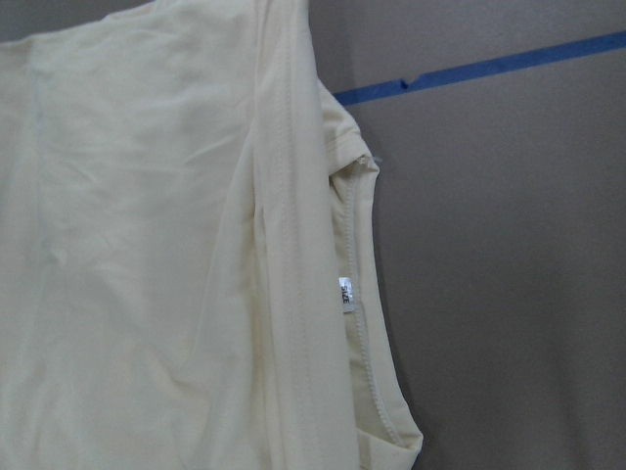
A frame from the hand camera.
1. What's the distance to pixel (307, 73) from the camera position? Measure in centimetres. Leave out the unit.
27.4
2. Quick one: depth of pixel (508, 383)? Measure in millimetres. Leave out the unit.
241
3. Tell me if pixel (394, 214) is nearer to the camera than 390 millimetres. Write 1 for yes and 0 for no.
1
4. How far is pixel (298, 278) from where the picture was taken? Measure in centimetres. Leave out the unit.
26.5
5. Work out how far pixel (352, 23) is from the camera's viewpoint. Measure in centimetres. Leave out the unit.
29.7
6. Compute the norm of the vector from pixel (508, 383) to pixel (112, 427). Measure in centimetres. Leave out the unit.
23.7
